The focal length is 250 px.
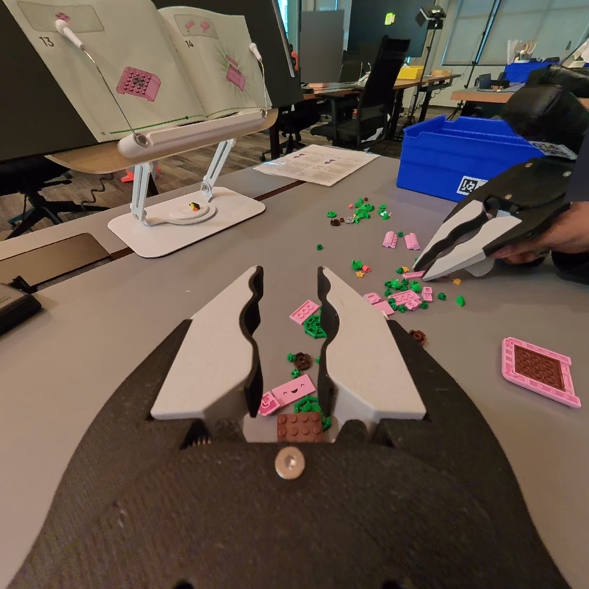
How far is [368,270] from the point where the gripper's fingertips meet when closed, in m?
0.184

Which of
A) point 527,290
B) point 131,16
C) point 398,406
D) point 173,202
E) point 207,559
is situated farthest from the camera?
point 173,202

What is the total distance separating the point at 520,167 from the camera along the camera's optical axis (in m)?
0.264

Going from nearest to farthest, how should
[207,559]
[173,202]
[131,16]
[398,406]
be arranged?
[207,559]
[398,406]
[131,16]
[173,202]

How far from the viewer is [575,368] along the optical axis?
8.41 inches

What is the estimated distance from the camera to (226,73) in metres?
0.311

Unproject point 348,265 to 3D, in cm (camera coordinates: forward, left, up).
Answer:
(32.4, -7.1, 3.8)

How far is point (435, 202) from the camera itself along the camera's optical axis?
1.522 ft

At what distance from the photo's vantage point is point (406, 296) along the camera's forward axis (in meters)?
0.277

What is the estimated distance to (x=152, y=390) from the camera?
2.69 inches

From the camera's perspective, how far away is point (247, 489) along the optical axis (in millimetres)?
46

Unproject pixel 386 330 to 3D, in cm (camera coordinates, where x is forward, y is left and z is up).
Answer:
(9.0, -3.3, -1.3)

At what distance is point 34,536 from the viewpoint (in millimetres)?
140

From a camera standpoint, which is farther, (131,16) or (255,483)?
(131,16)

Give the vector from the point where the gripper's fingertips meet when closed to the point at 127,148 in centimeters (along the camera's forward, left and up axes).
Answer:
(8.2, 15.9, 12.4)

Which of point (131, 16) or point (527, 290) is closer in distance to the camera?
point (131, 16)

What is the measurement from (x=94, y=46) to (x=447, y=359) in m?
0.418

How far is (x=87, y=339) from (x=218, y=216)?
0.262 metres

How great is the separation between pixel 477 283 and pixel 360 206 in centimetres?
22.8

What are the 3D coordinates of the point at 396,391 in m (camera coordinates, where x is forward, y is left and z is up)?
(0.068, -0.028, -0.027)

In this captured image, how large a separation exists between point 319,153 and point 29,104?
0.641 m

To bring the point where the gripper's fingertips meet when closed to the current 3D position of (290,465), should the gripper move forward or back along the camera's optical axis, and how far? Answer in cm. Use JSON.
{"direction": "back", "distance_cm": 10.0}

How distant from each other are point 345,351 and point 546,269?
15.25 inches

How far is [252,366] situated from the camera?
0.247ft

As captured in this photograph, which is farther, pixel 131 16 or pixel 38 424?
pixel 131 16

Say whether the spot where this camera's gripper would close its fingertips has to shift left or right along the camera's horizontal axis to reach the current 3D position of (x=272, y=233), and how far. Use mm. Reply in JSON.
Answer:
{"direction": "left", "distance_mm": 34}

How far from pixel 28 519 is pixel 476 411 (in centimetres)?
24.2
